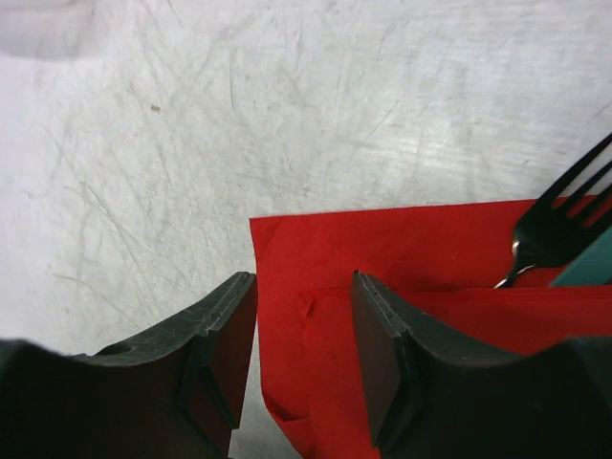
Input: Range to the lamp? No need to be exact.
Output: I can't find the lamp in this picture.
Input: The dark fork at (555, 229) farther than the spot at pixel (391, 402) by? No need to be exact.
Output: approx. 5 cm
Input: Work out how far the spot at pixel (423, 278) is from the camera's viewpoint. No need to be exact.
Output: approx. 17 cm
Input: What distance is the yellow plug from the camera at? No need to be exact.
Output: The camera can't see the yellow plug from here.
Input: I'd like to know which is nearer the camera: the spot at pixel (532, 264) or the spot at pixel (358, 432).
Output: the spot at pixel (532, 264)
